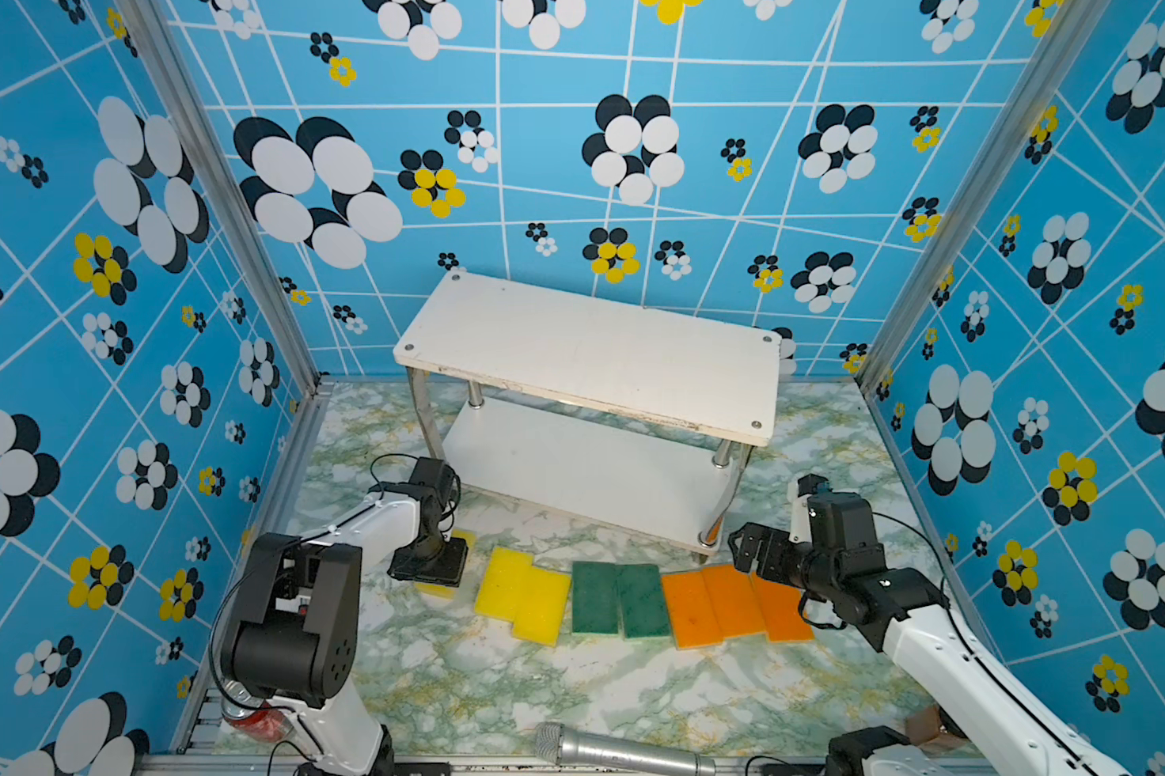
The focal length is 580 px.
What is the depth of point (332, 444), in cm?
112.6
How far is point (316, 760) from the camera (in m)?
0.622
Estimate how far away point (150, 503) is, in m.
0.794
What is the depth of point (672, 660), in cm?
86.7
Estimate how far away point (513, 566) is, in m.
0.950
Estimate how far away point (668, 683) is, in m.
0.847
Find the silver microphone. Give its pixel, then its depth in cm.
(555, 741), 75.8 cm
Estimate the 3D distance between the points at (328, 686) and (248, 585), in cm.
10.8
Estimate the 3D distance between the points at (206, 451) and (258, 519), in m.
0.211
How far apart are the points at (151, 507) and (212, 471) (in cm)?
14.8
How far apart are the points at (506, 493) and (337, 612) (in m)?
0.498
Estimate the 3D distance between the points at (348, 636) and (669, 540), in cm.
55.2
